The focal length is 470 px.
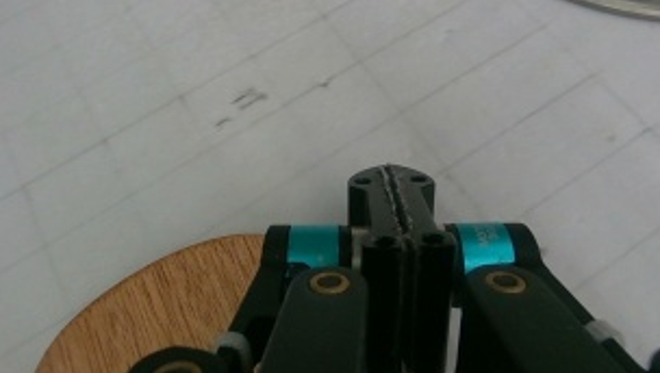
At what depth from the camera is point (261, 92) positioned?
0.130 meters

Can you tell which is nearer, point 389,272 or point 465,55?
point 389,272

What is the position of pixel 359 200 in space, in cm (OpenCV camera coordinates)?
(0.6, 0.3, 9.1)

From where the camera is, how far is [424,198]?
0.083 m

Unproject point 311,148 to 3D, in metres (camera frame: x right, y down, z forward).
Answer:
(-0.005, -0.010, 0.122)

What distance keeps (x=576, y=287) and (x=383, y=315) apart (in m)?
0.058

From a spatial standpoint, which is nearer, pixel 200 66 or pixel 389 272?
pixel 389 272

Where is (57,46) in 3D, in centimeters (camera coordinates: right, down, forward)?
(-8.2, -4.2, 14.3)

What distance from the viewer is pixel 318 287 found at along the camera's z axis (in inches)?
2.46

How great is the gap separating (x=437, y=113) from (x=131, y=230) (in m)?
0.083

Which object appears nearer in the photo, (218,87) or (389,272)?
(389,272)

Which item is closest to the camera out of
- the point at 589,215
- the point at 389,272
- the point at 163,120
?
the point at 389,272

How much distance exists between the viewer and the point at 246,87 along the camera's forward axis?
131mm

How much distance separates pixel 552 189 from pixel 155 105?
10.6 cm

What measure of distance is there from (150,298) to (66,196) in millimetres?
42

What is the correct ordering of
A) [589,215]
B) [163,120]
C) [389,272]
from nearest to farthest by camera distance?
1. [389,272]
2. [589,215]
3. [163,120]

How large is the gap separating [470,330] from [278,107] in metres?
0.083

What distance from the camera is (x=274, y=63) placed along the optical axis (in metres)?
0.133

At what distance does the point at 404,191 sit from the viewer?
0.281ft

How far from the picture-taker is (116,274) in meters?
0.115

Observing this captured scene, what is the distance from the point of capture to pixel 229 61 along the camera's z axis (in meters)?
0.135

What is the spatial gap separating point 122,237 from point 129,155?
23mm

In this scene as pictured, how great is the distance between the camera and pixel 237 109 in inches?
5.06
